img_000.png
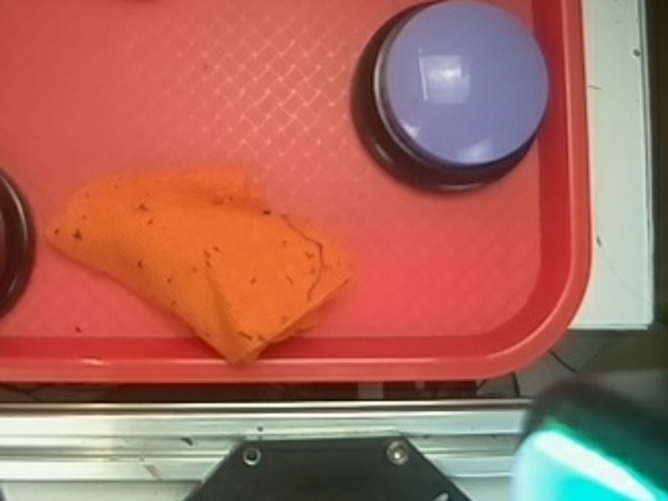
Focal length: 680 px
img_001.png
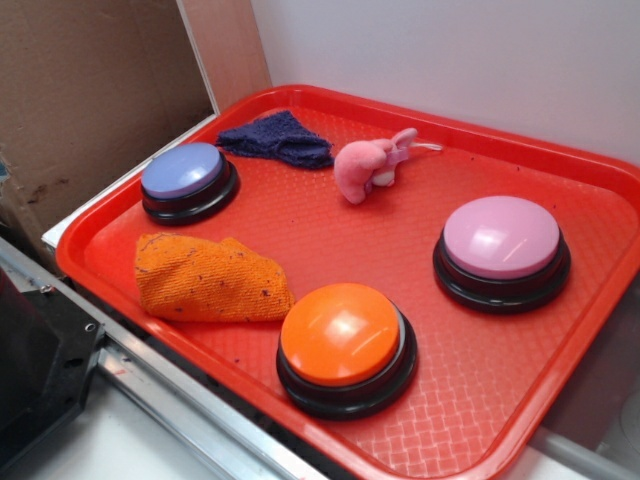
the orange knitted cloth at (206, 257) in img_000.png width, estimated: 0.068 metres
